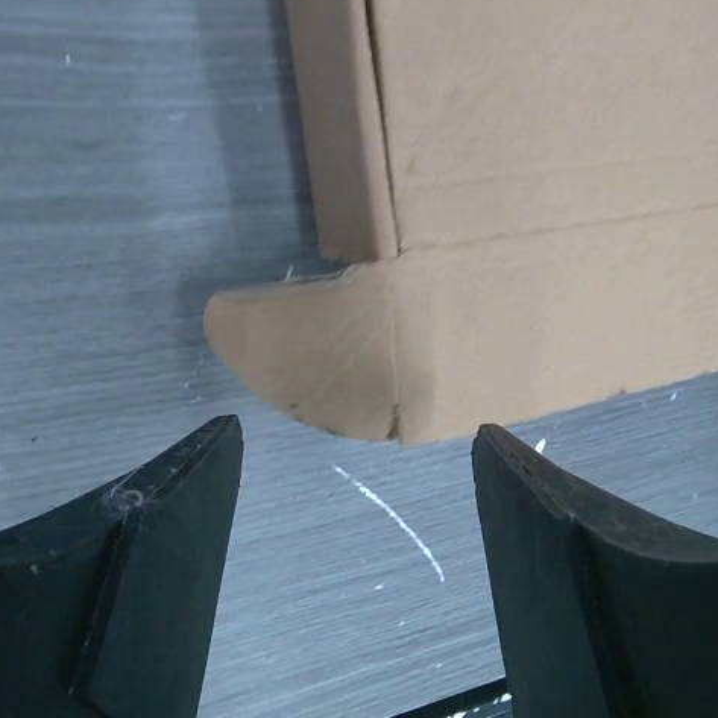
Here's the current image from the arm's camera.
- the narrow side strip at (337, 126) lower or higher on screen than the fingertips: higher
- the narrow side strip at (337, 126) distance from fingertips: 0.084 m
